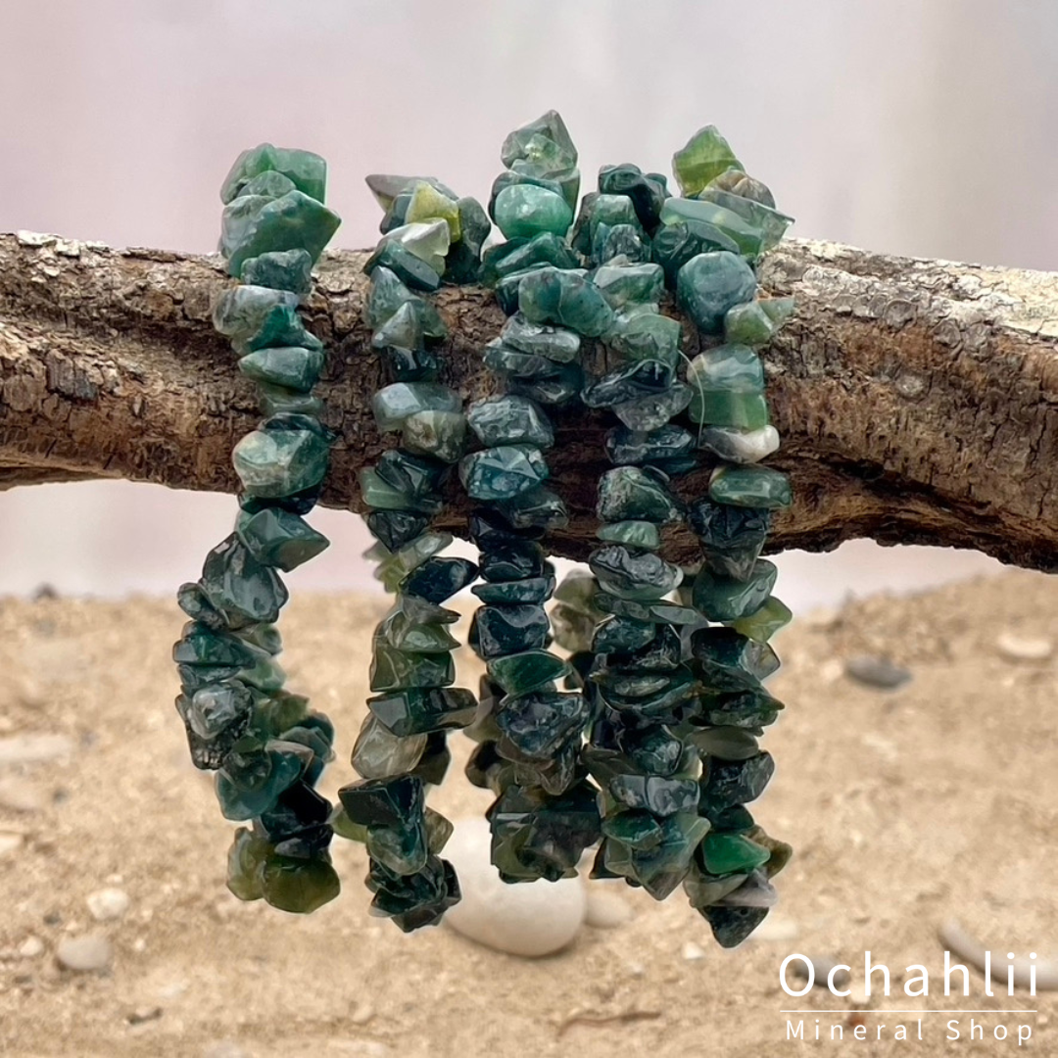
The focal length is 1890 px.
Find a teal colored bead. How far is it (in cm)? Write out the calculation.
Location: (275, 227)
Endpoints: (220, 238), (339, 216)
Size in the image = sqrt((339 - 220)**2 + (238 - 216)**2) = 121 px
Real size ~ 1.1 cm
Distance = focal length * real size / size in the image = 1890 * 1.1 / 121 = 17.2 cm
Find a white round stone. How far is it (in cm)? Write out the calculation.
Location: (506, 902)
Endpoints: (442, 853), (568, 942)
Size in the image = sqrt((568 - 442)**2 + (942 - 853)**2) = 154 px
Real size ~ 2.0 cm
Distance = focal length * real size / size in the image = 1890 * 2.0 / 154 = 24.5 cm
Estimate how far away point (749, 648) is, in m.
0.177
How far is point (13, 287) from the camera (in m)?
0.174
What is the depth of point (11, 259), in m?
0.174
